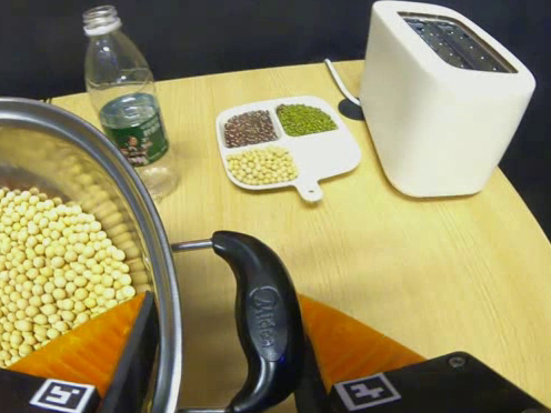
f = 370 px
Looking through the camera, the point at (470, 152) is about 30.5 cm away.
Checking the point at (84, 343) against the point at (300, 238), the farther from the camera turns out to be the point at (300, 238).
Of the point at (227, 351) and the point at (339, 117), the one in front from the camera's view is the point at (227, 351).
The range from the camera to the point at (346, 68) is 56.3 cm.
